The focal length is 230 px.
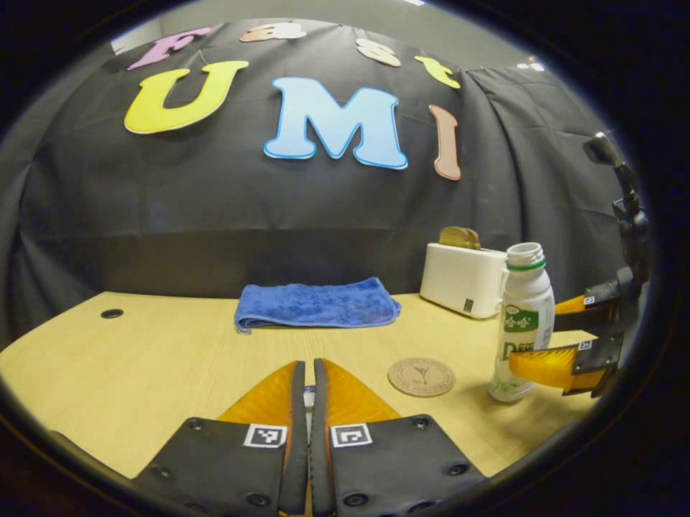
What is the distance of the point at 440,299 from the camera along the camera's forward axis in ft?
1.85

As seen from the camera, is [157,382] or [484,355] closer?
[157,382]

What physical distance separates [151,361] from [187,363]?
6.1 cm

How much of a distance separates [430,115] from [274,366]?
92.1cm

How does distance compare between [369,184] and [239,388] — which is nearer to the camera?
[239,388]

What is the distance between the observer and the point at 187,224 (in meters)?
0.44

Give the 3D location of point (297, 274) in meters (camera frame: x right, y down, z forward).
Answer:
(-0.118, 0.046, 0.554)

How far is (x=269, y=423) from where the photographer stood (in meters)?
0.06

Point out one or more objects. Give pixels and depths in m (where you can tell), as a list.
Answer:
- bottle (520, 323)
- round coaster (422, 378): 0.267 m
- folded blue towel (315, 303): 0.474 m
- white toaster (462, 278): 0.505 m

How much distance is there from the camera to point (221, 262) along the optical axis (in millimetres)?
485

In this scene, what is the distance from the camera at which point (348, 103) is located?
1.706ft

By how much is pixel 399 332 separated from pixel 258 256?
373 mm

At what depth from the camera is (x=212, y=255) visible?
0.47 metres

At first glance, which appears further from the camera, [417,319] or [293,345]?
[417,319]

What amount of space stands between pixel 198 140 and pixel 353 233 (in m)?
0.49

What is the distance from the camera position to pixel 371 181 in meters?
0.57

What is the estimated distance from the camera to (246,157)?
46.4 centimetres

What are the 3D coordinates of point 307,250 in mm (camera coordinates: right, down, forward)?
(-90, -21, 551)
